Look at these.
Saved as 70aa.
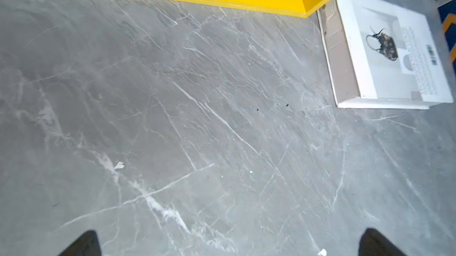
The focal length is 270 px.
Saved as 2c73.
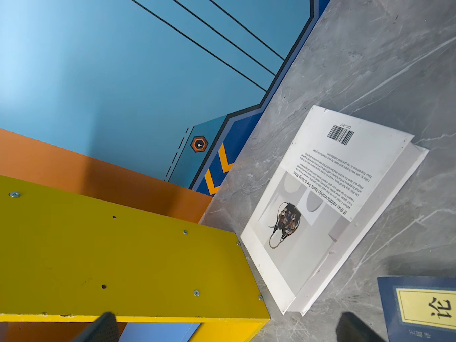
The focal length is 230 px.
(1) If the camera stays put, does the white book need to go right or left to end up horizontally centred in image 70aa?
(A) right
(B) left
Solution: B
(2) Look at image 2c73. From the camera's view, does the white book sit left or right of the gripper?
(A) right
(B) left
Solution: A
